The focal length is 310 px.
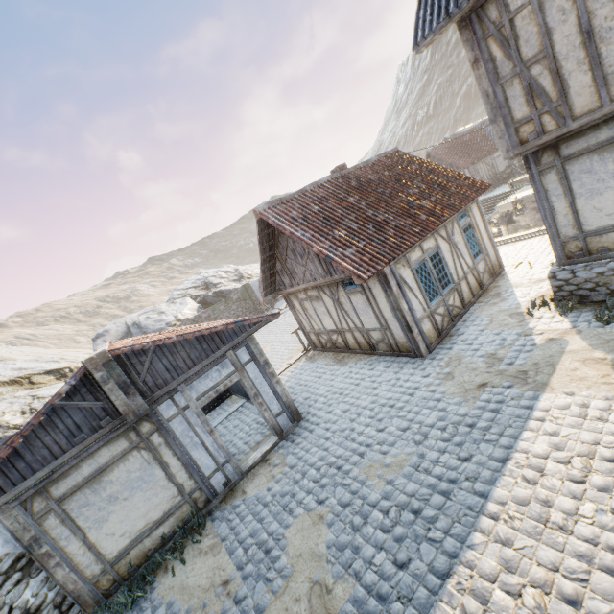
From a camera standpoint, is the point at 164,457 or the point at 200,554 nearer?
the point at 200,554

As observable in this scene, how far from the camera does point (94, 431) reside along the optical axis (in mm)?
6363

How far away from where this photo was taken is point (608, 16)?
16.2 feet

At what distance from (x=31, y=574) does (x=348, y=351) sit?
944 cm

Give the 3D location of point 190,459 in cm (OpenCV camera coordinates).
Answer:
(-276, 360, 728)

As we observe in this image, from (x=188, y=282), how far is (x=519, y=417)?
38.9 meters

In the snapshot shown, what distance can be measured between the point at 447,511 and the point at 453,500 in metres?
0.21

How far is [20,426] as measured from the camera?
45.8 ft

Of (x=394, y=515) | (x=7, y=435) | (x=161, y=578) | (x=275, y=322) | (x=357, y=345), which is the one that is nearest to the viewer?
(x=394, y=515)

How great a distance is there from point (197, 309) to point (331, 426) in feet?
80.6

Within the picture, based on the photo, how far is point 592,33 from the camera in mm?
5141

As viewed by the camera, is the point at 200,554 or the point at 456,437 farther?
the point at 200,554

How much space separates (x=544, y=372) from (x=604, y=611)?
4.01 m

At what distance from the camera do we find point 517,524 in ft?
13.5

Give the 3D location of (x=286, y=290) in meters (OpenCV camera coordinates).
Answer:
(-0.81, -0.66, 12.02)

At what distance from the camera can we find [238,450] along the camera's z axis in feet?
30.3

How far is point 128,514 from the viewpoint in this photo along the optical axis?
6.56m

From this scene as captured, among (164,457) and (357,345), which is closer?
(164,457)

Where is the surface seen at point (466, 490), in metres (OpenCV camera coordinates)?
(2.53, 2.91, 4.86)

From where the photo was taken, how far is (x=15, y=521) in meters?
5.64

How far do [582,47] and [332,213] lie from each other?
608 centimetres

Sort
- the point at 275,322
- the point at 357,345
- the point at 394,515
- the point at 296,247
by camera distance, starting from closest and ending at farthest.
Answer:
the point at 394,515 < the point at 296,247 < the point at 357,345 < the point at 275,322

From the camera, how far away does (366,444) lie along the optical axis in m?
6.85
